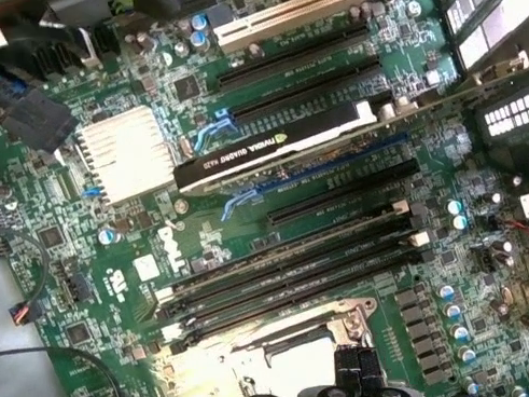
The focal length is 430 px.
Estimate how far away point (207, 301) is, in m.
0.25
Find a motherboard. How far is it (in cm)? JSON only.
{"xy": [254, 208], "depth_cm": 24.6}
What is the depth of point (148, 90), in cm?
23.8
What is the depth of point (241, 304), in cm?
24.5
